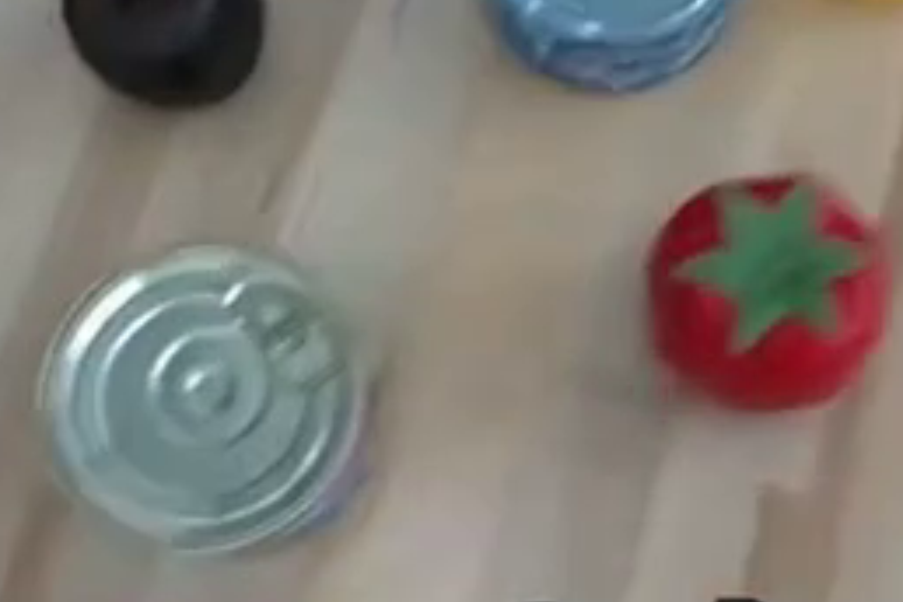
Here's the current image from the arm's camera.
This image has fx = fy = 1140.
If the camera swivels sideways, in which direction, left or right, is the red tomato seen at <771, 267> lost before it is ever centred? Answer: left
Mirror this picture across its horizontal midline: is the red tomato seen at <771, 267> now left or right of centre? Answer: right
